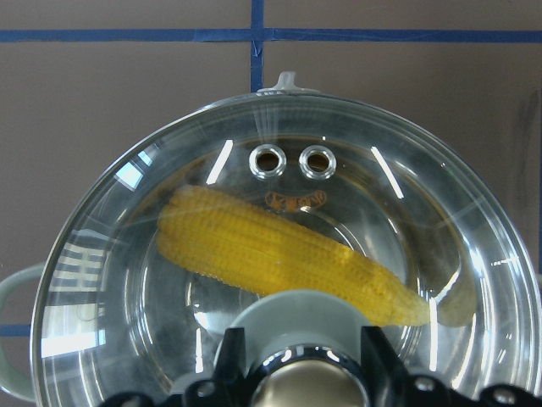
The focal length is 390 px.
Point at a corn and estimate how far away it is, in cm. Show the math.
Location: (215, 235)
Endpoints: (160, 215), (428, 310)
Apparent span = √((428 - 160)² + (310 - 215)²) = 284 px
Physical span ≈ 16.8 cm
Distance from the camera = focal length × physical span / apparent span = 390 × 16.8 / 284 = 23.1 cm
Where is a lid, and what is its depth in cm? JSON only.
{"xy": [273, 191], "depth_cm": 24.5}
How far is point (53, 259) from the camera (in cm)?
18.5
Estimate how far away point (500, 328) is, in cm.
20.2
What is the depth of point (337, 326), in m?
0.155
